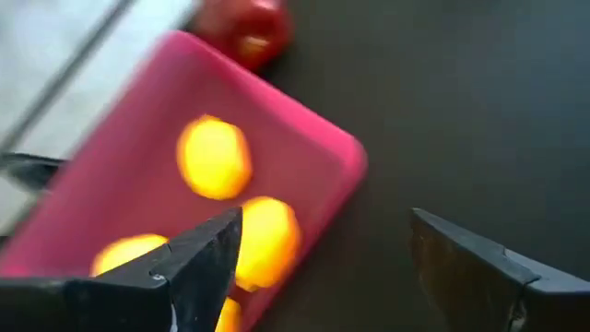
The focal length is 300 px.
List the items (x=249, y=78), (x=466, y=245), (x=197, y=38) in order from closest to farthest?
(x=466, y=245)
(x=249, y=78)
(x=197, y=38)

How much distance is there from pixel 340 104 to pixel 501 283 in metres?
0.211

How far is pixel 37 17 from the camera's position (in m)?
1.559

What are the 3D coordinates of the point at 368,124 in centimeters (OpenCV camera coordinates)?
(5.9, -3.7, 24.9)

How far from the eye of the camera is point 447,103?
239 millimetres

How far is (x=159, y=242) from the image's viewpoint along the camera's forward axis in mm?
237

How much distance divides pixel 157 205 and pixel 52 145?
154.7cm

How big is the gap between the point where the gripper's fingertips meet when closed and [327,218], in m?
0.131

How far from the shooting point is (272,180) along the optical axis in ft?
0.845

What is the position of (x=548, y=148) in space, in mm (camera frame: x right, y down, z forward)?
(186, -15, 218)

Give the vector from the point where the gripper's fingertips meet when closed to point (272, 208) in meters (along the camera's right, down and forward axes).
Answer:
(-0.028, 0.010, 0.108)

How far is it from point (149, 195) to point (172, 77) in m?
0.110

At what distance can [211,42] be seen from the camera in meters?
0.249

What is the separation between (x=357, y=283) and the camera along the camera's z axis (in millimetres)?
231

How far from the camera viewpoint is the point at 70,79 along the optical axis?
1.451 meters

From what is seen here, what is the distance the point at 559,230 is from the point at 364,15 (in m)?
0.228

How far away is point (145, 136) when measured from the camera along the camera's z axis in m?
0.276

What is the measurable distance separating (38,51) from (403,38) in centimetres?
197.1

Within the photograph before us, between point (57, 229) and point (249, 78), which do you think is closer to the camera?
point (249, 78)

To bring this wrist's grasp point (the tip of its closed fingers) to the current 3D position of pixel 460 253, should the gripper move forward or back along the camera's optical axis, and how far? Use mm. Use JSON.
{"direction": "back", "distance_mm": 35}

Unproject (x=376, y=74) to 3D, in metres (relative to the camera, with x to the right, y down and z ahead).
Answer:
(0.068, -0.081, 0.255)

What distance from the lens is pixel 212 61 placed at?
0.241 metres

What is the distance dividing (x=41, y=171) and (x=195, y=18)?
0.208 m

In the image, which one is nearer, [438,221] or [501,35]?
[438,221]

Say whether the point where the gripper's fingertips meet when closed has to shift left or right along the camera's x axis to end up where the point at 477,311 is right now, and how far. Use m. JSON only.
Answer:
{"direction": "right", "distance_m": 0.032}

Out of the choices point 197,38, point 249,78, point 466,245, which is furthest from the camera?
point 197,38

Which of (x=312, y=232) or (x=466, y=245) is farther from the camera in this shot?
(x=312, y=232)
